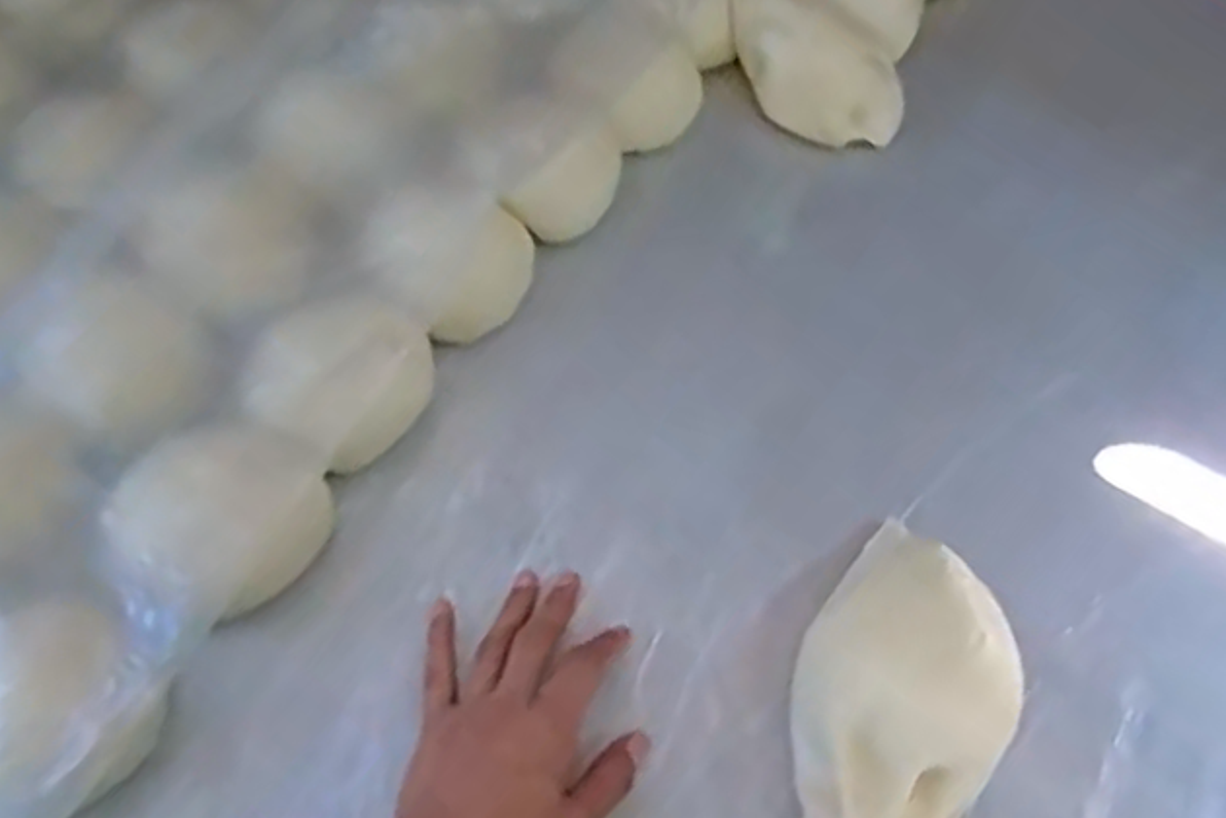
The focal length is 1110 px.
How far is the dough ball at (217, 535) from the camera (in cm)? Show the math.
Endpoints: (101, 523), (333, 523)
Real span ≈ 11.1 cm
Span in the image = 333 − 101 = 232 px
Depth = focal length × real span ÷ span in the image = 1110 × 11.1 ÷ 232 = 53.1 cm
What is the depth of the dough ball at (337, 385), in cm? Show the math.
Endpoints: (268, 329), (412, 426)
Real span ≈ 9.2 cm
Span in the image = √((412 − 268)² + (426 − 329)²) = 174 px
Depth = focal length × real span ÷ span in the image = 1110 × 9.2 ÷ 174 = 58.7 cm
